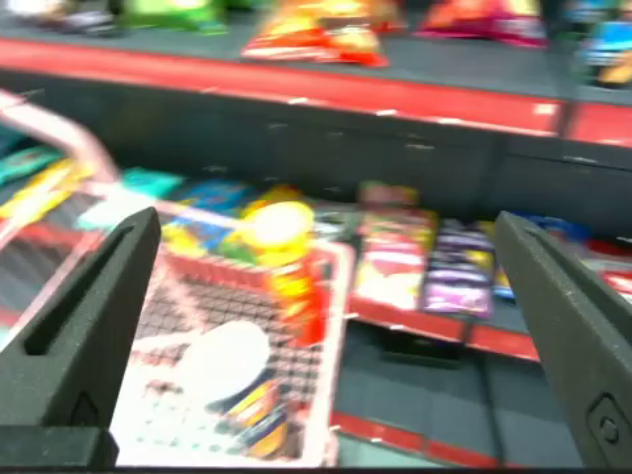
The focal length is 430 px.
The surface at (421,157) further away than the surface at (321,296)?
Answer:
yes
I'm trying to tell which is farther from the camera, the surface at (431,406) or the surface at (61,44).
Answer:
the surface at (431,406)
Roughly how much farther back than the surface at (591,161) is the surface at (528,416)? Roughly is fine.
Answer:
~22cm
